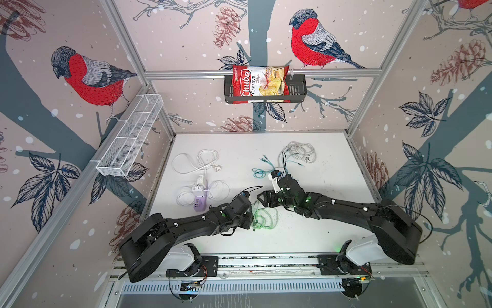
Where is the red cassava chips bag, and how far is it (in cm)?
(247, 80), 90.8 cm
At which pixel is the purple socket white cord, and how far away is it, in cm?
(207, 159), 110.3 cm
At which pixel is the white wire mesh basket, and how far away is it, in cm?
(119, 155), 72.7 cm
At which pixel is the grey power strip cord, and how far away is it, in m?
(305, 152), 1.132 m
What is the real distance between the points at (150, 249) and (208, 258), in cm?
40.3
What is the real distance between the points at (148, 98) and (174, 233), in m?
0.752
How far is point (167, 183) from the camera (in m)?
0.999
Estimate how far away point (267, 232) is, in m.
0.836
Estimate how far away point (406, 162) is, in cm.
81.9
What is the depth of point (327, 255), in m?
0.762
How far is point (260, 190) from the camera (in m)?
0.785
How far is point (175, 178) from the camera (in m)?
1.042
